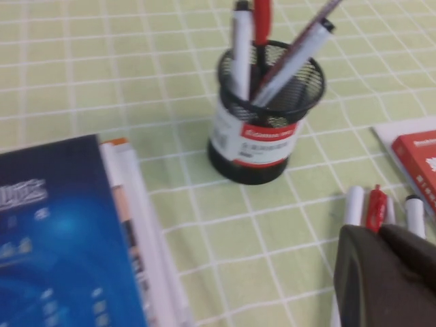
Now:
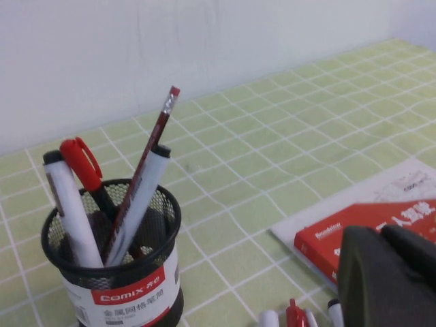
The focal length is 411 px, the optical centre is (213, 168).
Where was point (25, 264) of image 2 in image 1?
[166, 91]
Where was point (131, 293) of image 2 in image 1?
[268, 135]
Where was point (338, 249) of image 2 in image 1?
[430, 159]
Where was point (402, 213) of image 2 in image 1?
out of view
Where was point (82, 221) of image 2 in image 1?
[245, 66]
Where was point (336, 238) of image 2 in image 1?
[432, 150]
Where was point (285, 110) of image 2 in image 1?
[416, 23]
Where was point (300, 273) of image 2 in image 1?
[389, 169]
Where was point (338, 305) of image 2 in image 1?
[417, 200]
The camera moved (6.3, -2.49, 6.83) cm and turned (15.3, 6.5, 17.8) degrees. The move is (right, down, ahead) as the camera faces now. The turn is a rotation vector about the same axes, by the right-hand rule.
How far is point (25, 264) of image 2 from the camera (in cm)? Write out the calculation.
Match in image 1: (166, 91)
Lens distortion: small
Corrected for the turn = (166, 91) rotated by (-15.3, -6.5, -17.8) degrees = (114, 225)
Shift in x = 114 - 25 = 89 px
Pixels from centre = 114 - 213 = -99 px
Depth = (focal length * move right - pixels from centre * move ahead) / shift = (411 * 6.3 - (-99) * 6.83) / 89 = (2589.3 - (-676.17)) / 89 = 3265.47 / 89 = 36.7 cm
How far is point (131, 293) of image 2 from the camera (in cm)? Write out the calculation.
Match in image 1: (268, 135)
Lens distortion: small
Corrected for the turn = (268, 135) rotated by (-15.3, -6.5, -17.8) degrees = (226, 236)
Shift in x = 226 - 131 = 95 px
Pixels from centre = 226 - 213 = 13 px
Depth = (focal length * move right - pixels from centre * move ahead) / shift = (411 * 6.3 - 13 * 6.83) / 95 = (2589.3 - 88.79) / 95 = 2500.51 / 95 = 26.3 cm
